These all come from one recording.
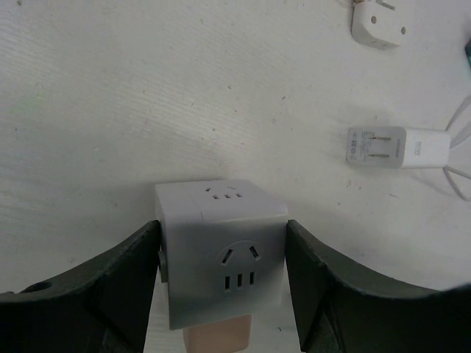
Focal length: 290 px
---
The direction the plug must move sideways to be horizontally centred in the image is left.
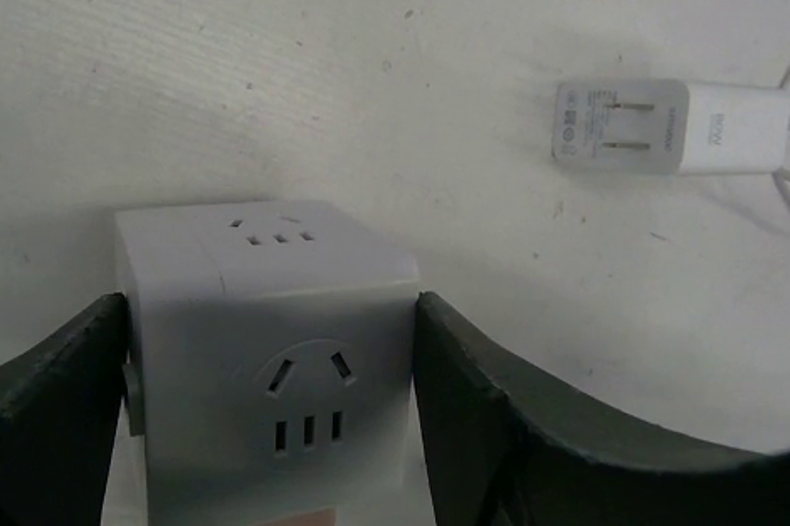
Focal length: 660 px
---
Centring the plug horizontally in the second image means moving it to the left.
